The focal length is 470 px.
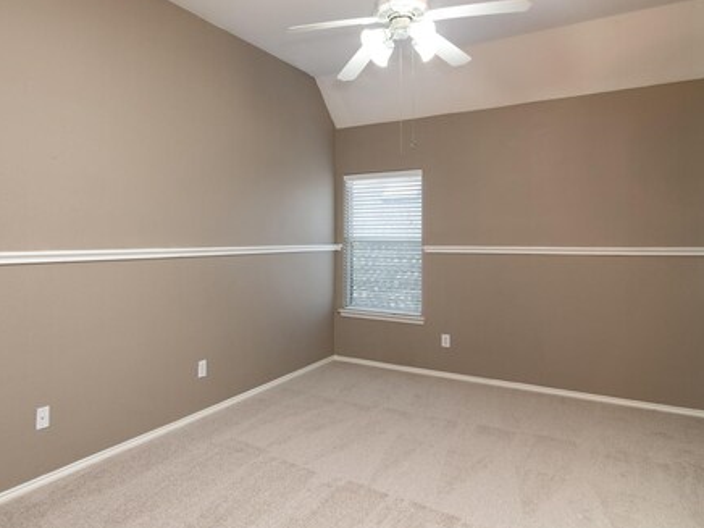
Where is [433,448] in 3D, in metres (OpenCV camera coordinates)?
(0.49, 1.14, 3.02)

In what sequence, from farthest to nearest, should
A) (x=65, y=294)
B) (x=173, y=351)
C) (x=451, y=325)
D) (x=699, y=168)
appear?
(x=451, y=325) → (x=699, y=168) → (x=173, y=351) → (x=65, y=294)

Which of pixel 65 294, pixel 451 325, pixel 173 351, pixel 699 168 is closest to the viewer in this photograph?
pixel 65 294

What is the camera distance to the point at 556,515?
235cm

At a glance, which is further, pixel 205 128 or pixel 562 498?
pixel 205 128

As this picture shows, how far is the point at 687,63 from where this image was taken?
3598 millimetres

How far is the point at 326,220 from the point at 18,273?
303 centimetres

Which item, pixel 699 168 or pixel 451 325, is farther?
pixel 451 325

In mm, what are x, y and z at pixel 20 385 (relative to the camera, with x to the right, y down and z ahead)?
(-1693, 617, 2240)

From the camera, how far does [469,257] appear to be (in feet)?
14.6

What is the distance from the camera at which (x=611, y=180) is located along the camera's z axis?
3921 mm

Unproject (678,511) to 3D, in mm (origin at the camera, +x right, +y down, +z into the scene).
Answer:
(1551, 1181, 2455)

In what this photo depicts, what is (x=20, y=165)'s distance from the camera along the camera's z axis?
87.1 inches

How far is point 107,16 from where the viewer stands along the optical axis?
8.54ft

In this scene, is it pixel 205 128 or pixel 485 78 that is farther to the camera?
pixel 485 78

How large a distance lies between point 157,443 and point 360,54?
8.66 ft

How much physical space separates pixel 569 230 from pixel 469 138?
3.85ft

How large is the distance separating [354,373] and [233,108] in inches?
104

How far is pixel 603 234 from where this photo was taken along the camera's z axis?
398 centimetres

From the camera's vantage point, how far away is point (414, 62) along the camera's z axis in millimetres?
4047

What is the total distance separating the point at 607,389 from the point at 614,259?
3.44 ft

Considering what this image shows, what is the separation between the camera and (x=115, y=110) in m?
2.67

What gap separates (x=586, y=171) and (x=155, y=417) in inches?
148
